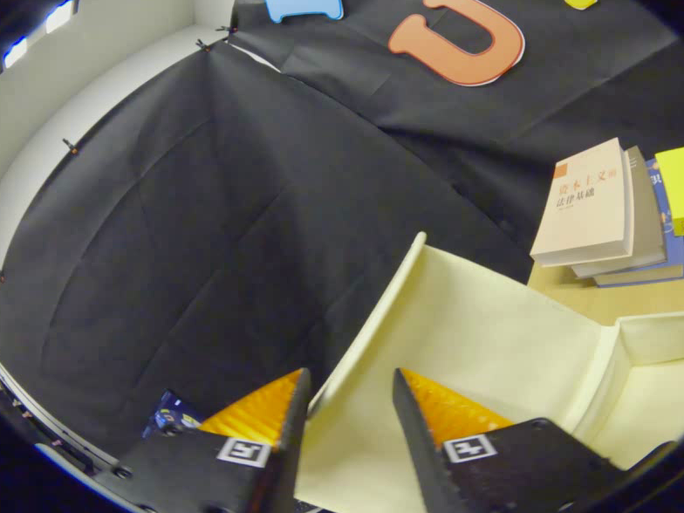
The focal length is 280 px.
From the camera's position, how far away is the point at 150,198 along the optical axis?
0.770 m

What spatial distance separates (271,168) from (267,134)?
0.519ft

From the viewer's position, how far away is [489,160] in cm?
70.3

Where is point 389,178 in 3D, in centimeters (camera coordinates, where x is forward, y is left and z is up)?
(84.4, -14.8, 28.1)

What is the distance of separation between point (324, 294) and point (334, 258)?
0.410ft

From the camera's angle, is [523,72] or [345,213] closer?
[523,72]

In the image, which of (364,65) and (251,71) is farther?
(251,71)

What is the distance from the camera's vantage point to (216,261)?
789mm

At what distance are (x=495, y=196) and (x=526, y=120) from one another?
325 millimetres

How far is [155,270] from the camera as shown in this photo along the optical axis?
0.740 m

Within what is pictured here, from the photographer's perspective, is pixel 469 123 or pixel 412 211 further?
pixel 412 211

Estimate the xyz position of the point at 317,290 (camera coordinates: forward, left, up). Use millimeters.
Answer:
(823, 74, -116)

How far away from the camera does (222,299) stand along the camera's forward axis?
2.535ft

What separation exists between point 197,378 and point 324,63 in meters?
1.279

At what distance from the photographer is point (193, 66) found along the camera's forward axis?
854 millimetres

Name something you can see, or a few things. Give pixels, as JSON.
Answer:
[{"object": "cream storage box", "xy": [673, 380]}]

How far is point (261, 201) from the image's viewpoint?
0.836 m

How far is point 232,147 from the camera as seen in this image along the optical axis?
85.0cm
